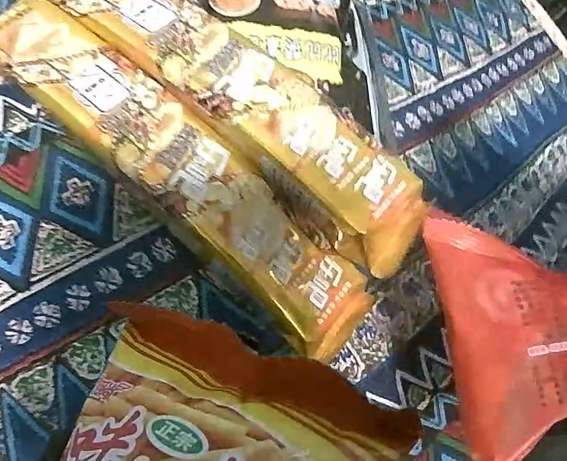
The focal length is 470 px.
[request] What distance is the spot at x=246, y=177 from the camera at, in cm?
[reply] It's about 18.9 centimeters away.
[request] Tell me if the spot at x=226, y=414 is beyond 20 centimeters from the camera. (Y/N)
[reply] N
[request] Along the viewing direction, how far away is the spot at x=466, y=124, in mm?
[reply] Somewhere near 302 millimeters.
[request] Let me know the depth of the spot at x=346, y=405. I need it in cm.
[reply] I'd say 7.8 centimeters.
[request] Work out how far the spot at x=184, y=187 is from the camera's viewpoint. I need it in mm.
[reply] Maybe 178 millimeters.
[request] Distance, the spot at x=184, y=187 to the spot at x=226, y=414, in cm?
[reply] About 11.6 centimeters apart.
